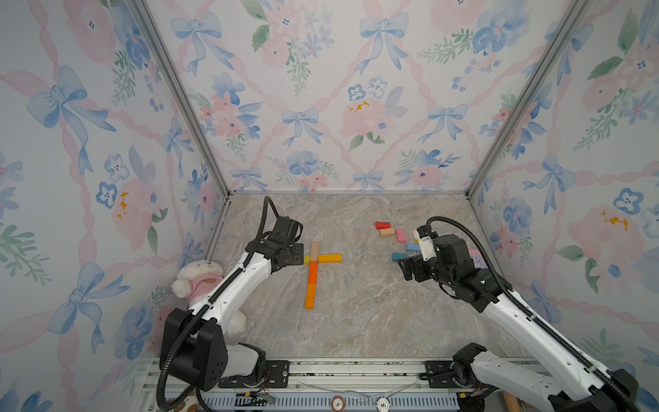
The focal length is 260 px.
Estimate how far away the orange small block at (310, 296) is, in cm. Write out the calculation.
Endpoints: (310, 283), (310, 308)
Actual span ≈ 8.8 cm
Span in the image = 308 - 283 = 25 px
Distance = focal length · actual span / span in the image = 260 · 8.8 / 25 = 91.5 cm
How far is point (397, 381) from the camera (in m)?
0.746
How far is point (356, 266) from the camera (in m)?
0.985
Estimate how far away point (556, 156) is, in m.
0.789
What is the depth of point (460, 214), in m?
1.149
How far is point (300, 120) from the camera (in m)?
0.987
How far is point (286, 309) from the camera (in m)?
0.879
